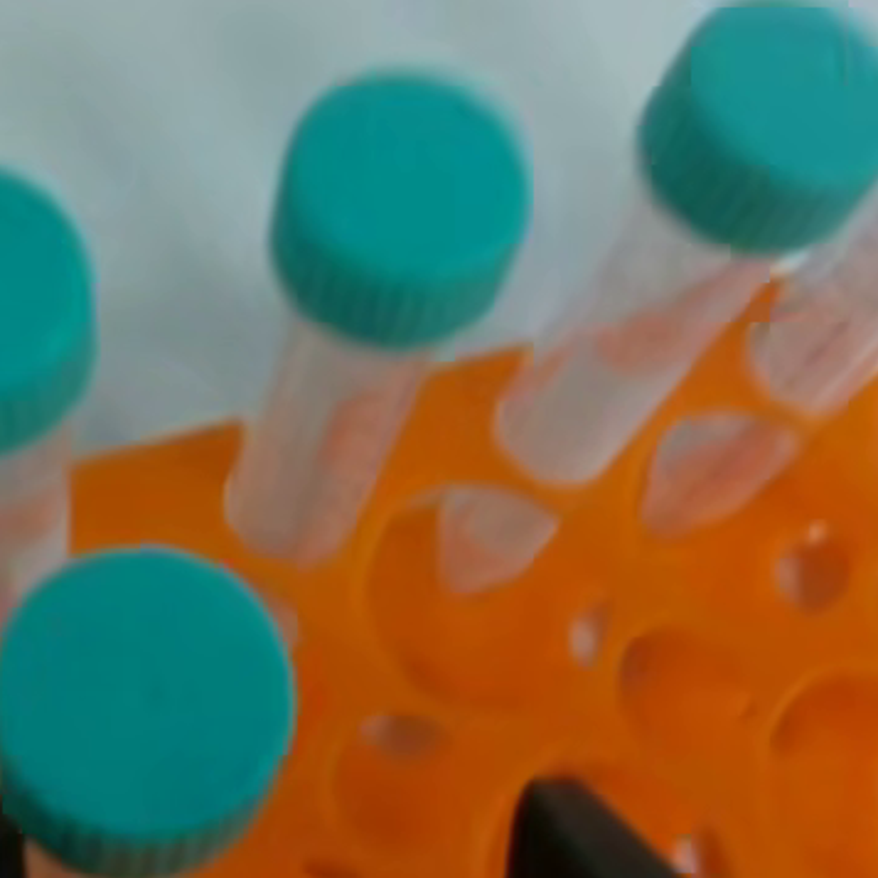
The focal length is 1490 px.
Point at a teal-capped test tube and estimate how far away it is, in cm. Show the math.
Pixel: (136, 702)
Edges: (98, 553), (184, 876)
Size in pixels = sqrt((184 - 98)**2 + (876 - 553)**2) = 334 px
Real size ~ 2.0 cm
Depth = focal length * real size / size in pixels = 1490 * 2.0 / 334 = 8.9 cm
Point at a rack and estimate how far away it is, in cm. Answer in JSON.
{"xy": [662, 670], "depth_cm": 18.3}
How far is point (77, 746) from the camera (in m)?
0.088
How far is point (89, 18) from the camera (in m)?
0.281
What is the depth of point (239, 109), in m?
0.277
